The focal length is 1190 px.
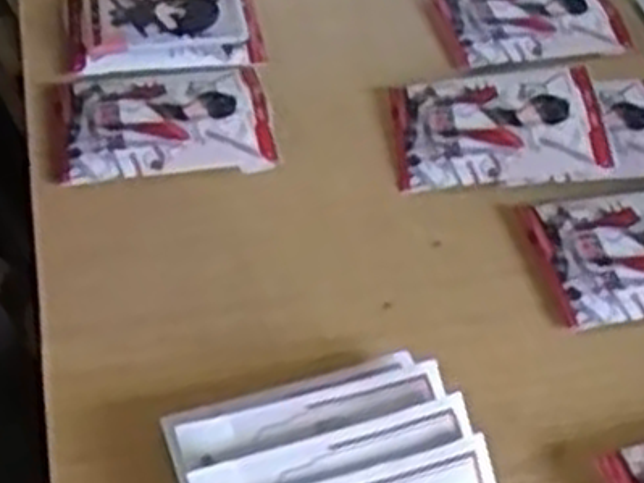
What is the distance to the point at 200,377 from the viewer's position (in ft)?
1.646

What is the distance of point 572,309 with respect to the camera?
20.93 inches

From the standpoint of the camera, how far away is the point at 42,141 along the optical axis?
591mm

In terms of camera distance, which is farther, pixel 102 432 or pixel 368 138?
pixel 368 138

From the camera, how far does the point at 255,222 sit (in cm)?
56.5

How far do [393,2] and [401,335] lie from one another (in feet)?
0.854

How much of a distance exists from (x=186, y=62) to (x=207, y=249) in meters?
0.133

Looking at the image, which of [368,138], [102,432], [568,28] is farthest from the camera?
[568,28]

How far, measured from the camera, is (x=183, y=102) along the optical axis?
0.607 m

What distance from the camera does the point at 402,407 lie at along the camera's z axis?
44.9 cm

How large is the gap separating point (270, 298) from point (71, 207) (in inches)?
4.23

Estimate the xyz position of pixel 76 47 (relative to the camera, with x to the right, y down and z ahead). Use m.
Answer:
(-0.134, -0.105, 0.642)

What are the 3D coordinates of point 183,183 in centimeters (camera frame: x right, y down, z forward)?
(-6.7, -2.8, 57.7)

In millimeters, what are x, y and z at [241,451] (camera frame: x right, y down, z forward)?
(-28, 73, 431)

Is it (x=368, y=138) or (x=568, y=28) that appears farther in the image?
(x=568, y=28)

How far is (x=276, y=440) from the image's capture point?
1.430 feet

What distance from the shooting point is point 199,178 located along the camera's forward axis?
0.579 metres

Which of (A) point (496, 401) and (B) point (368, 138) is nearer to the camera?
(A) point (496, 401)

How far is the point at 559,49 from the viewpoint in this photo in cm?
66.9

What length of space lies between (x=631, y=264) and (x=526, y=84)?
11.4 cm

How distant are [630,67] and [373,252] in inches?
8.32

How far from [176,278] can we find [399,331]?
0.102m

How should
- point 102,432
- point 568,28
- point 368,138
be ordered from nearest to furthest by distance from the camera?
1. point 102,432
2. point 368,138
3. point 568,28
